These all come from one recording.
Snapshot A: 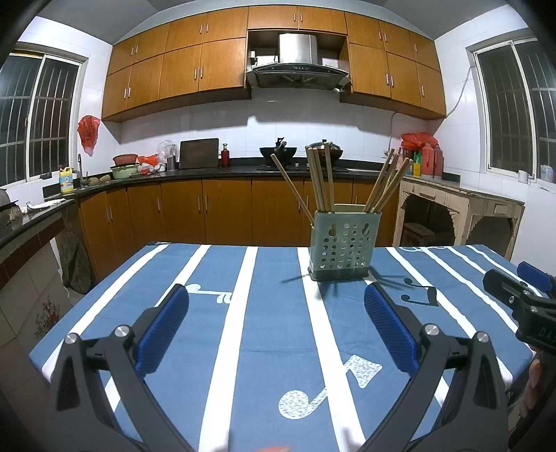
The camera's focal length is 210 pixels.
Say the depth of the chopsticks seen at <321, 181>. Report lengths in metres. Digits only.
0.32
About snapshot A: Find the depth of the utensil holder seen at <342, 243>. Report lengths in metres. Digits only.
0.39
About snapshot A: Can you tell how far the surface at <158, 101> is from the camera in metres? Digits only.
1.49
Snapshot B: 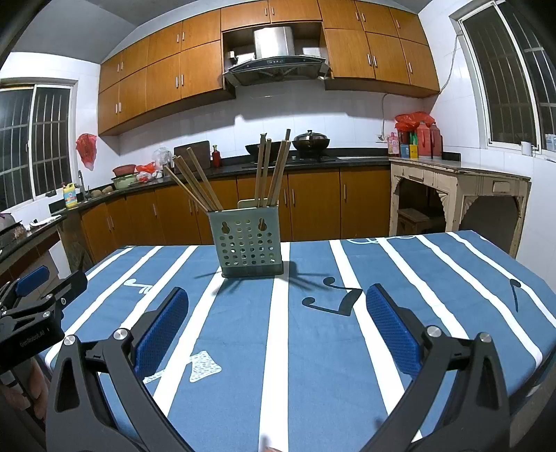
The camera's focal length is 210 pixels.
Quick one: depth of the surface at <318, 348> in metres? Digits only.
0.24
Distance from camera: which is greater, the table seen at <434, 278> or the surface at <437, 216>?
surface at <437, 216>
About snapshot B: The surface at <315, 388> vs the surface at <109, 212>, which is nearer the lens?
surface at <315, 388>
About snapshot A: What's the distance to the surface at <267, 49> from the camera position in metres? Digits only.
1.61
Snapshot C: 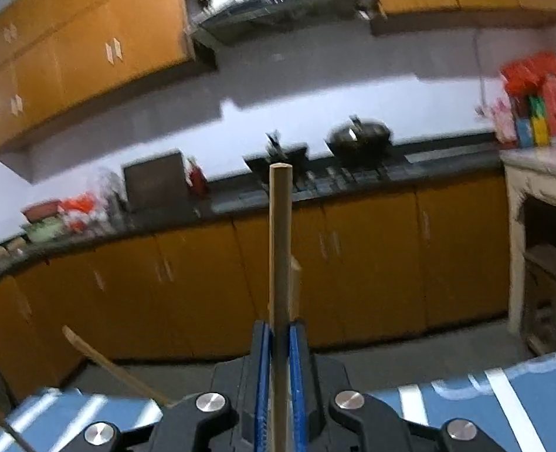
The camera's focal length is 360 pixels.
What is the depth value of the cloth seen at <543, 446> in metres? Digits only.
0.27
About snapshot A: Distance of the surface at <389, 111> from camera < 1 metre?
No
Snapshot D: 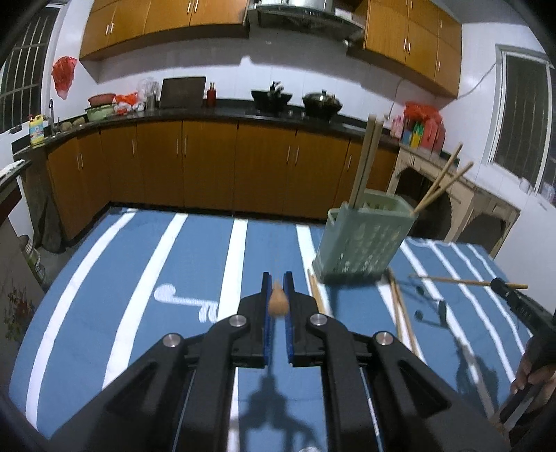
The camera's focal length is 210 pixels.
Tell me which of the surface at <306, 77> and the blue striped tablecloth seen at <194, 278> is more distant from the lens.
surface at <306, 77>
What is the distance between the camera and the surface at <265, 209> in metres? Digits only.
1.59
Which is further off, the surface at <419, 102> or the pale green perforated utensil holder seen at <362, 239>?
surface at <419, 102>
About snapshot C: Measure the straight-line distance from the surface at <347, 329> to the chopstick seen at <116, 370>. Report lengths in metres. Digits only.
1.39
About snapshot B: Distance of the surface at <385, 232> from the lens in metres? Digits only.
1.57
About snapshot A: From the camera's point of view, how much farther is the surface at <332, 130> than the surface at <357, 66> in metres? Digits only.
0.52
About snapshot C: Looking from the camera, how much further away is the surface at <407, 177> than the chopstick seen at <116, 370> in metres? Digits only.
1.07
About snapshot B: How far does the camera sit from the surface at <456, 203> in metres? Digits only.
0.68
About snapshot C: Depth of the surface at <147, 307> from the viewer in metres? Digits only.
1.66
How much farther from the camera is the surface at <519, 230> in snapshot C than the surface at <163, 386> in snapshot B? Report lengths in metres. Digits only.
1.03
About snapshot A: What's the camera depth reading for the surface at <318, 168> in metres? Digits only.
0.31
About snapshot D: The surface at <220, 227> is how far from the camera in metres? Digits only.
0.41
